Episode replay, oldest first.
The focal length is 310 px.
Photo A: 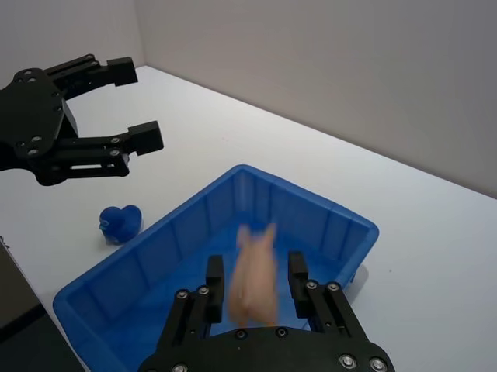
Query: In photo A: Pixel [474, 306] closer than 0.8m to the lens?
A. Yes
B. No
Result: A.
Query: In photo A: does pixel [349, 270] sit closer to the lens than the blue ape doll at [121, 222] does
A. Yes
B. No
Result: A.
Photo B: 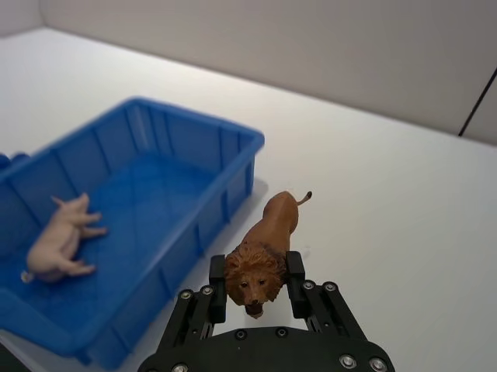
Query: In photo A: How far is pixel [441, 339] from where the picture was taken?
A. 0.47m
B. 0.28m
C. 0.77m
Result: B.
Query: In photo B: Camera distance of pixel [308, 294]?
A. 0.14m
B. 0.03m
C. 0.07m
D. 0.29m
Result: A.
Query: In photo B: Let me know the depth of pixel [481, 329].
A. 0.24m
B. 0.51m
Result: A.
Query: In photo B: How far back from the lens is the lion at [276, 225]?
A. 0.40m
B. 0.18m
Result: B.
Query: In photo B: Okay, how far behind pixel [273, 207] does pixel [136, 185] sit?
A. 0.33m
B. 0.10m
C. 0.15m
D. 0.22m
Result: C.
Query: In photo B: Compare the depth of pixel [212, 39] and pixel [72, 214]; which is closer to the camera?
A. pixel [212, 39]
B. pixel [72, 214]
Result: B.
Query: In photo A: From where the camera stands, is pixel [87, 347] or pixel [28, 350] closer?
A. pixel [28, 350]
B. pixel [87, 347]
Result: B.
